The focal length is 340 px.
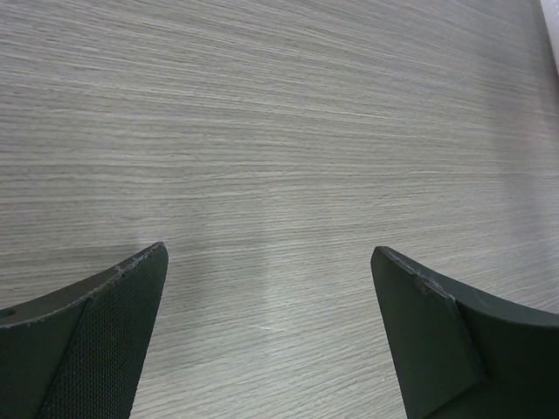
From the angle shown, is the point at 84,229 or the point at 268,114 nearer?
the point at 84,229

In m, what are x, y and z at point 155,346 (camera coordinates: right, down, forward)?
(-0.069, 0.074, 0.186)

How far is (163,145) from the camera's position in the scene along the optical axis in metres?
0.21

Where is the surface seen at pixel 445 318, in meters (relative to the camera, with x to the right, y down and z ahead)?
(0.043, 0.028, 0.089)

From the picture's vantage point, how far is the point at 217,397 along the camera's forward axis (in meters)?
0.20

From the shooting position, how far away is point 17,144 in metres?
0.17

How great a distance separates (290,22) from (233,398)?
27.8cm

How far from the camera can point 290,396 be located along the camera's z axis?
219 millimetres

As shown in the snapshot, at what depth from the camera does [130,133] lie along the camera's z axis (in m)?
0.20

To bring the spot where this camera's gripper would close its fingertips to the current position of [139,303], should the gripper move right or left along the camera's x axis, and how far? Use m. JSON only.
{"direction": "left", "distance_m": 0.046}

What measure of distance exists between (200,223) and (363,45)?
23.0 centimetres

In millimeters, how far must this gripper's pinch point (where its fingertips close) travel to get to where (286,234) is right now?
90

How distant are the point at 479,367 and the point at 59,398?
9.3 centimetres

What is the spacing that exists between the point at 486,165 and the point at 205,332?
347mm

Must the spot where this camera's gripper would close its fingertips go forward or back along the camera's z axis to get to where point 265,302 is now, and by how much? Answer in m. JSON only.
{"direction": "forward", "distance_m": 0.073}

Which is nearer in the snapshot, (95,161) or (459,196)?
(95,161)

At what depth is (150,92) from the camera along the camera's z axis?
21.1cm

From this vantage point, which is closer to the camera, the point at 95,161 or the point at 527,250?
the point at 95,161

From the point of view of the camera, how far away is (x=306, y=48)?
0.920 feet

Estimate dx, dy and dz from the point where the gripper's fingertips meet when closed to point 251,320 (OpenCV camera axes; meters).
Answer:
(-0.015, 0.051, 0.066)

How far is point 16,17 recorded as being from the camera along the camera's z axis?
18.4cm

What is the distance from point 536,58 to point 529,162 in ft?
0.61

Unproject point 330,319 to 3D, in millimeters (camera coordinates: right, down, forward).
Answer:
(36, 77, 244)

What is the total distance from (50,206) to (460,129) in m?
0.38

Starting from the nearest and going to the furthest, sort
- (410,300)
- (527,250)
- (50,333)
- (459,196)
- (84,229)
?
1. (50,333)
2. (410,300)
3. (84,229)
4. (459,196)
5. (527,250)

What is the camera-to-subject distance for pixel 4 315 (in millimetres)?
75

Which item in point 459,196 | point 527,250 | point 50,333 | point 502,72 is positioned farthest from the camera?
point 502,72
